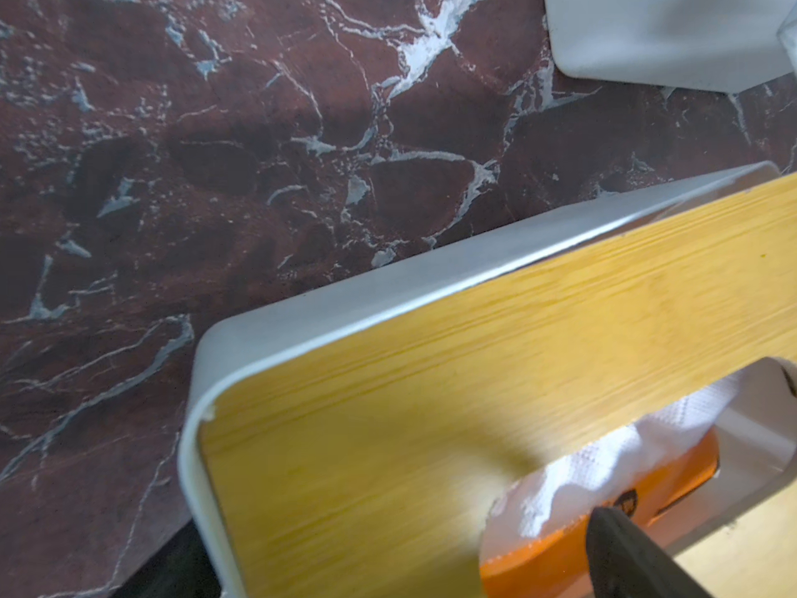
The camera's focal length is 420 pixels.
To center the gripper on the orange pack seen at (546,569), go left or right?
right
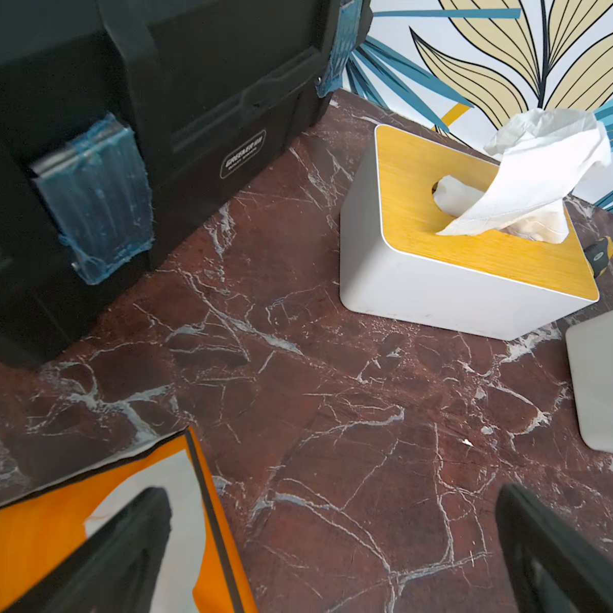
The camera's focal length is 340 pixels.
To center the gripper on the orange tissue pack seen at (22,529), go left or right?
left
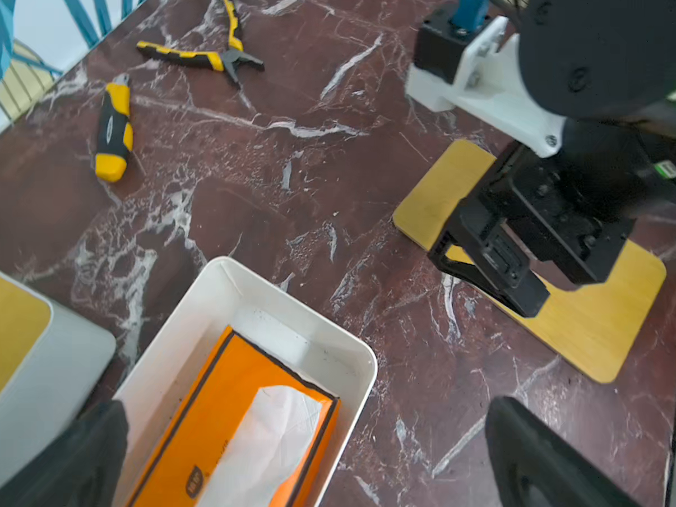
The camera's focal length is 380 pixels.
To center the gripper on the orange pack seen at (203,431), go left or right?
left
